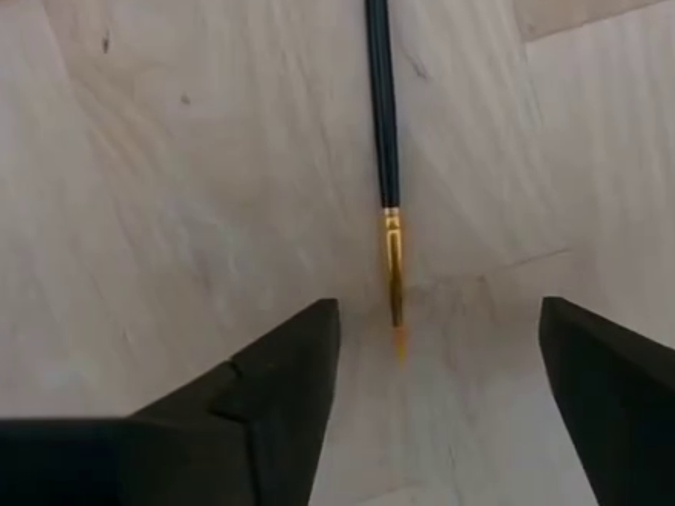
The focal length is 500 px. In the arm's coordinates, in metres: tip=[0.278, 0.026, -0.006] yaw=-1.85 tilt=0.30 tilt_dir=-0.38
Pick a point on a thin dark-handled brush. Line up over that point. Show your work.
Thin dark-handled brush: pixel (381, 20)
Where the gripper would land: (434, 314)
Error right in the image ≈ -0.012 m
Error up in the image ≈ 0.063 m
Image right, in the arm's axes = (cos(yaw), sin(yaw)) = (cos(-1.85), sin(-1.85)) = (-0.276, -0.961)
Image up, in the arm's axes = (-sin(yaw), cos(yaw)) = (0.961, -0.276)
Move = error right × image right + error up × image up = -0.012 × (-0.276, -0.961) + 0.063 × (0.961, -0.276) = (0.064, -0.006) m
Goal = tip + move = (0.278, 0.026) + (0.064, -0.006) = (0.342, 0.020) m
Distance to move = √(0.064² + (-0.006)²) = 0.064 m
Lined up to begin with (within 0.02 m)? 0.064 ≥ 0.02, so no
